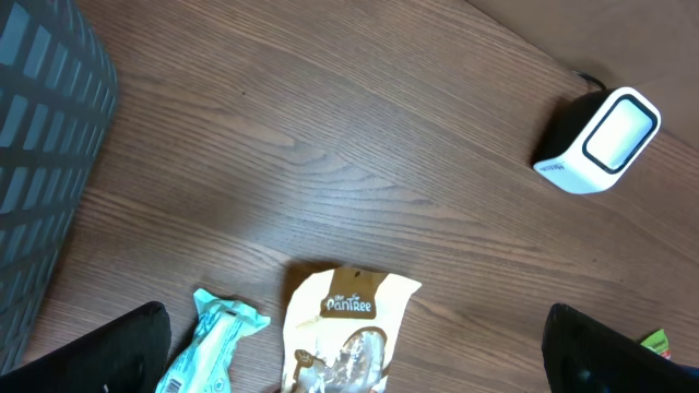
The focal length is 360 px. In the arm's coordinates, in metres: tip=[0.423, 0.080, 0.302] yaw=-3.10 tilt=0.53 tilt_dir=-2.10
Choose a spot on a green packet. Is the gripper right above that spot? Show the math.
Green packet: at (232, 321)
Going straight down, the gripper lands at: (264, 222)
Gap right in the picture ≈ -0.033 m
Gap up in the picture ≈ -0.093 m
Picture right, in the arm's axes = (cos(yaw), sin(yaw)) = (cos(-3.10), sin(-3.10)) = (-0.999, -0.042)
Picture up, in the arm's axes = (-sin(yaw), cos(yaw)) = (0.042, -0.999)
Move = gap right · picture right + gap up · picture up = -0.033 · (-0.999, -0.042) + (-0.093) · (0.042, -0.999) = (0.029, 0.094) m
Target = tip + move = (0.423, 0.080) + (0.029, 0.094) = (0.452, 0.174) m
Length of the move = √(0.029² + 0.094²) = 0.098 m
Lined up (within 0.02 m)? 0.098 ≥ 0.02, so no
